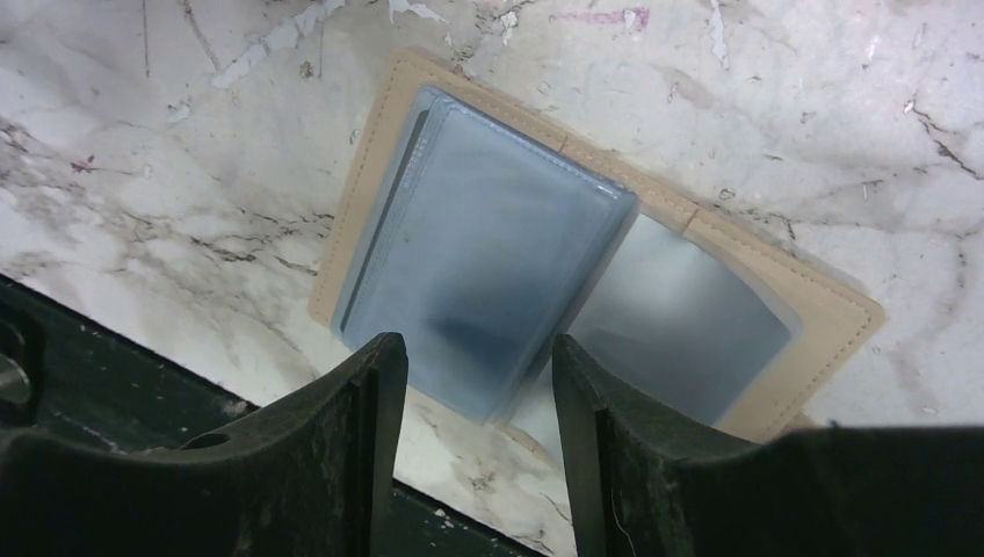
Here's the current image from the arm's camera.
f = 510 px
Right now, the tan card holder @ 841,318 is 4 inches from the gripper tips.
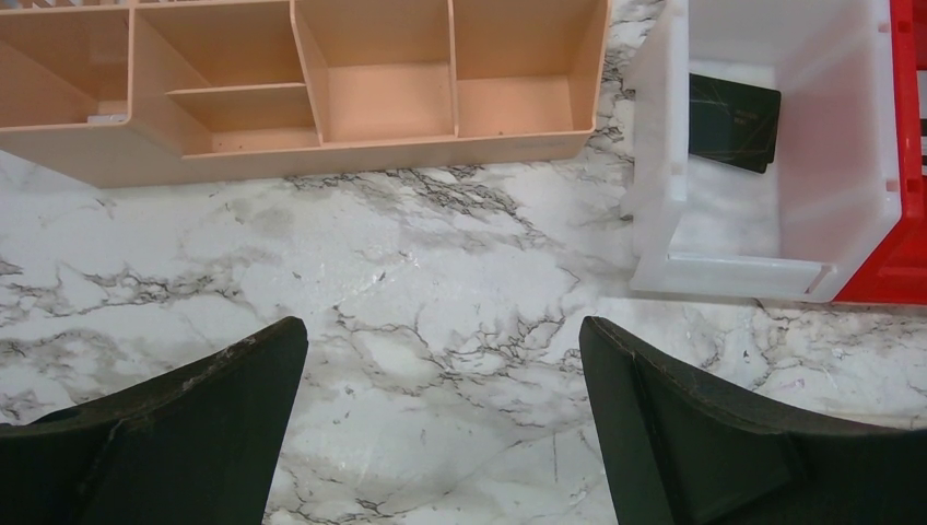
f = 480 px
Right now, the black card @ 731,108 is 11 inches from the gripper tips.
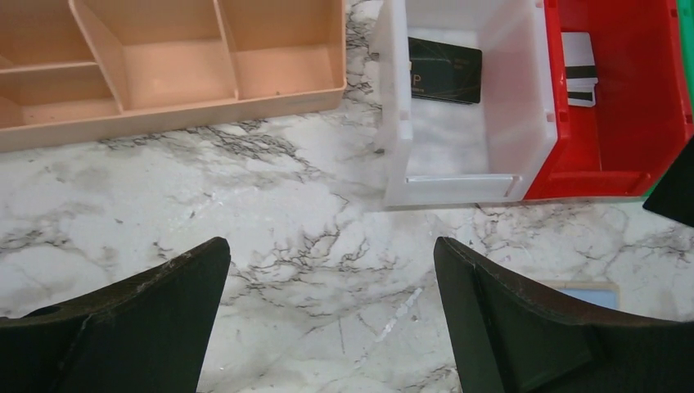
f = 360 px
Right now, the white bin @ 466,151 is 9 inches from the gripper tips.
